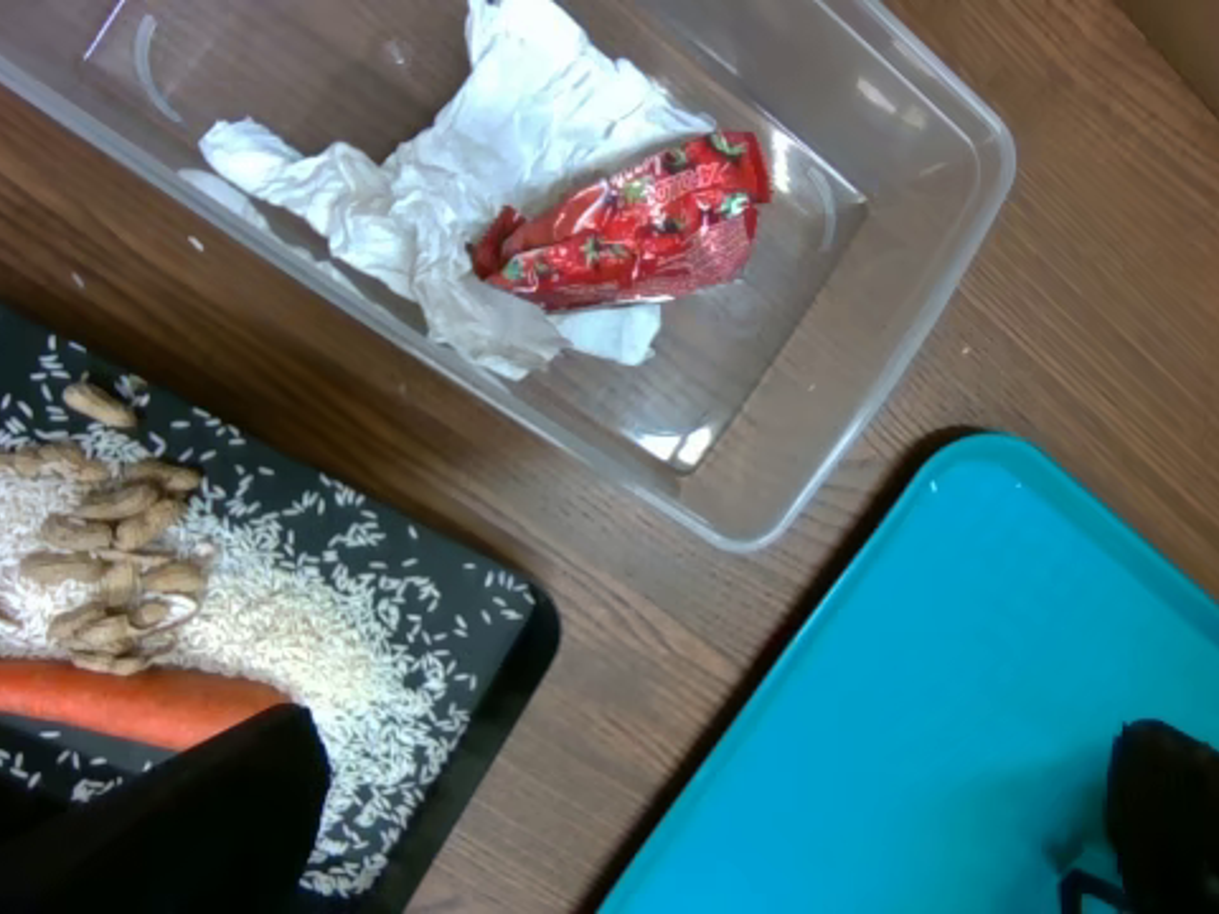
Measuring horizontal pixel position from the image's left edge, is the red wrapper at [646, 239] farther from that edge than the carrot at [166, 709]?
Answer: yes
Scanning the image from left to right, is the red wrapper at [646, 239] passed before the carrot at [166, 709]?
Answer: no
